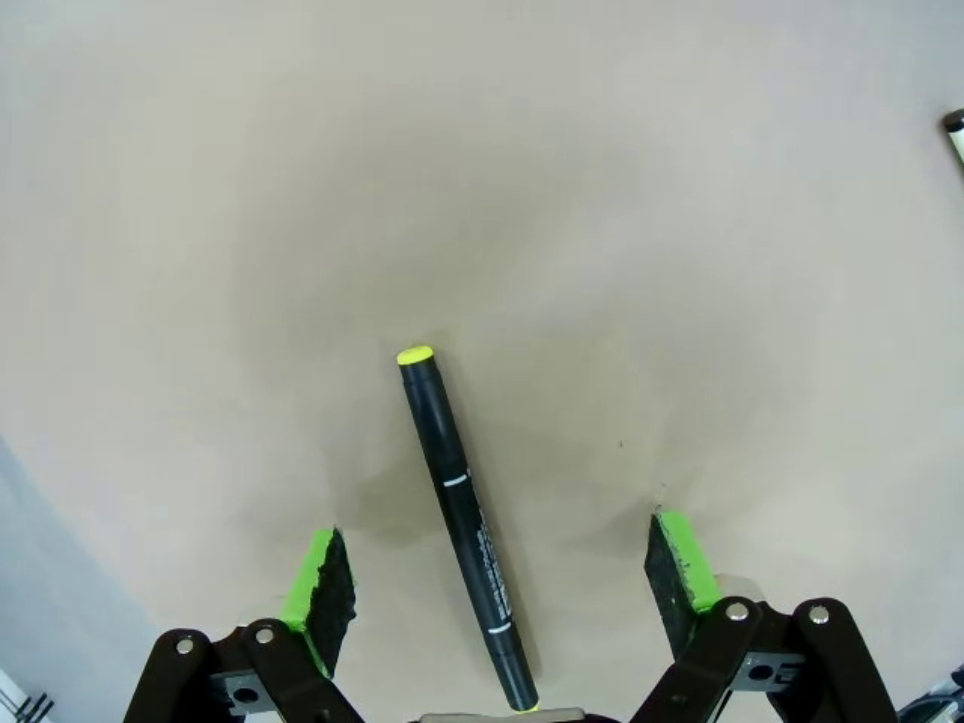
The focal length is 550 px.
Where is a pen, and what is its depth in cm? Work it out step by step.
Location: (430, 407)
Edge pixels: (450, 535), (486, 524)
Size in the image = √((486 - 450)² + (535 - 524)²) = 38 px
Real size ≈ 1.0 cm
Distance = focal length × real size / size in the image = 550 × 1.0 / 38 = 14.5 cm
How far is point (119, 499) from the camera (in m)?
0.17
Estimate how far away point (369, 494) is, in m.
0.15
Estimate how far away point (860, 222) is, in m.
0.12
